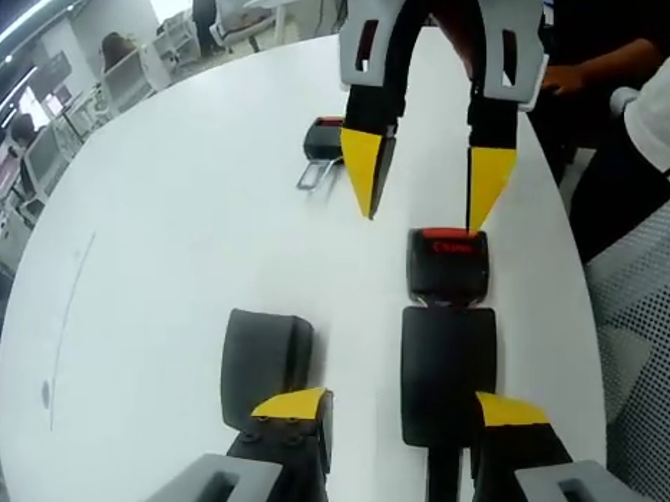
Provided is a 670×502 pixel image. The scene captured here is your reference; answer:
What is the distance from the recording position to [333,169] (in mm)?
266

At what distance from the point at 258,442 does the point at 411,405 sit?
0.088 meters

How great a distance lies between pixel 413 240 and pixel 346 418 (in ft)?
0.376

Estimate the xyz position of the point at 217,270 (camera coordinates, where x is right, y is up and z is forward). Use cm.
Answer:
(-9.8, -1.6, 23.9)

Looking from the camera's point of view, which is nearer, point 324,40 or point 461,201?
point 461,201

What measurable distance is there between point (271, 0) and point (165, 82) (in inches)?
70.95

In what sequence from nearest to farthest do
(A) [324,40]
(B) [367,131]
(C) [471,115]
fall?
(C) [471,115] < (B) [367,131] < (A) [324,40]

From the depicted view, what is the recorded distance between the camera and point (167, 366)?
20.6 cm

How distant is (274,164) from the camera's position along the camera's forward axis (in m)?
0.290

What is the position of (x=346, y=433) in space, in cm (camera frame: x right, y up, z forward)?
(0.2, -10.6, 15.5)

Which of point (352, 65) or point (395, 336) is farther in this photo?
point (395, 336)

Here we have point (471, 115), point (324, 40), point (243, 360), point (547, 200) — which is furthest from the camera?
point (324, 40)

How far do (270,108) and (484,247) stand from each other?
0.318 metres

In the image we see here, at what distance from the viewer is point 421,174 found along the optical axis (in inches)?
9.48

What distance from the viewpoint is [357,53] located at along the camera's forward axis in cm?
12.9

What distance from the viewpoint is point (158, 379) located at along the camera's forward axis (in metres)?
0.201

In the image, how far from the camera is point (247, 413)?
15.5 centimetres

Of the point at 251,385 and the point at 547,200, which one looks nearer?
the point at 251,385

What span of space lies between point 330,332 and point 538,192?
0.641 ft

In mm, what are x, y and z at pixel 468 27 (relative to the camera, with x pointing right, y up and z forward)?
(60, 113, 111)

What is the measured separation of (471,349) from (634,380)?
0.114m

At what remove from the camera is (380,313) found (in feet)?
0.620

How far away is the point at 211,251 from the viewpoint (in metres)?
0.251
